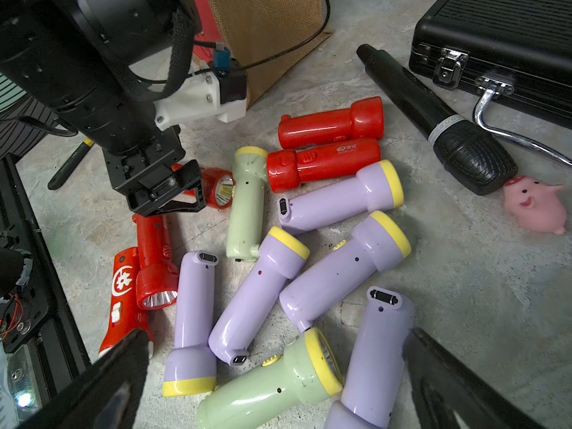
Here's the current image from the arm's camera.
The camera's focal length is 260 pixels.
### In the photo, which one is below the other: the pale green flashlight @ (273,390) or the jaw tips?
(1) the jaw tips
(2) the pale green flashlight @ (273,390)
2

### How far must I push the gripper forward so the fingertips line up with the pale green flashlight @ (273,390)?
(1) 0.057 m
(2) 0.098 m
1

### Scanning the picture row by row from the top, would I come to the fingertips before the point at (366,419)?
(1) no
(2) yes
2

